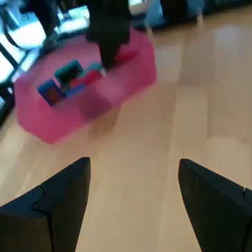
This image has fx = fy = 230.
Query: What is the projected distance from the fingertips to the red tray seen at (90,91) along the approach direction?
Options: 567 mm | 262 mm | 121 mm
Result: 262 mm
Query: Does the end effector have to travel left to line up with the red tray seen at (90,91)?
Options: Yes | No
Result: Yes
